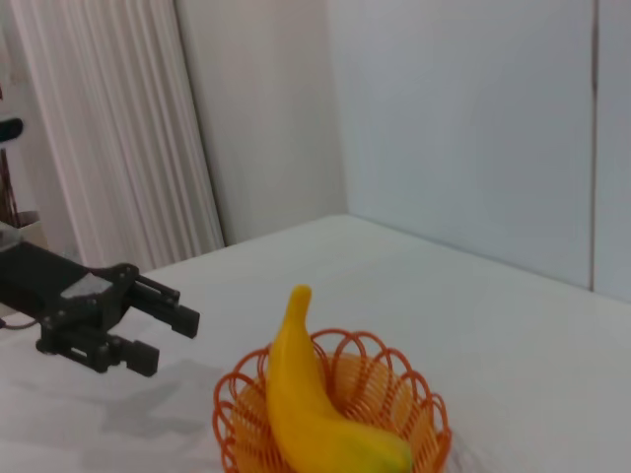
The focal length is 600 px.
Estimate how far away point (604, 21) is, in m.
0.429
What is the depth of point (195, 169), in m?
1.355
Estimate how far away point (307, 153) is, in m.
0.913
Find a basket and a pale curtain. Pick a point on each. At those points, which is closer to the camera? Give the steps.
Basket: at (424, 415), depth ≈ 33.2 cm
Pale curtain: at (119, 129), depth ≈ 121.9 cm
Compare the depths: 33.2 < 121.9
Closer: basket
